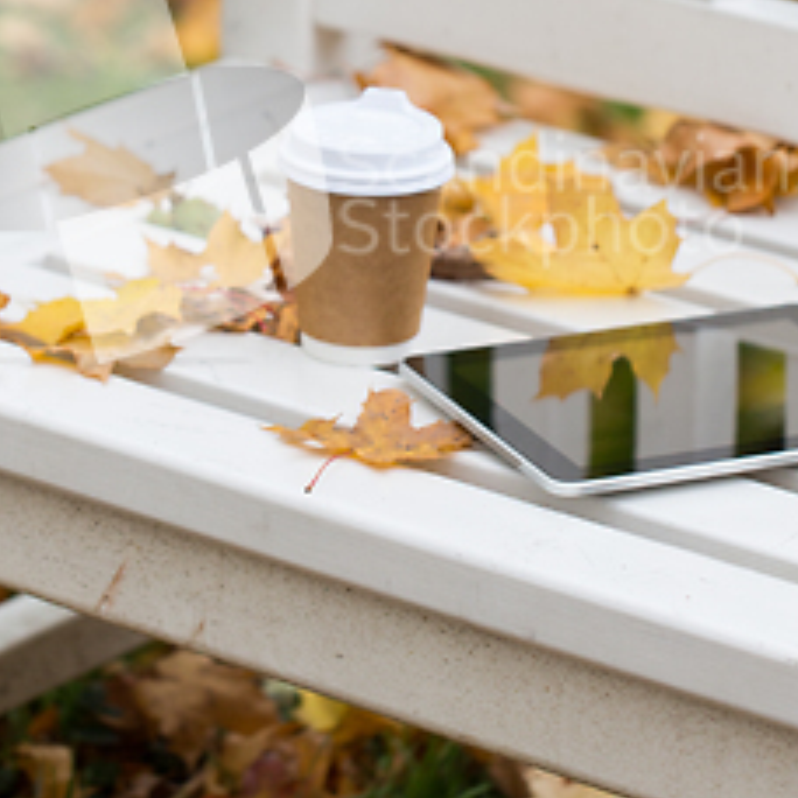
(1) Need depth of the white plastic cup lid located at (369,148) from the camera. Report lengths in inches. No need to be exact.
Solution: Around 65 inches.
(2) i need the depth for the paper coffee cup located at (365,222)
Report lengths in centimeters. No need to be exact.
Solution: Around 165 centimeters.
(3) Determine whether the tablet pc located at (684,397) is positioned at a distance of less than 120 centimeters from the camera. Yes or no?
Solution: No.
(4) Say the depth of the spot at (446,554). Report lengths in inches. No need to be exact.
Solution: Around 59 inches.
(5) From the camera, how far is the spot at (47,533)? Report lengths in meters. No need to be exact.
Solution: Around 1.65 meters.
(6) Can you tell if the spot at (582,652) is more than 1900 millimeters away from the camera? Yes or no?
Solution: No.
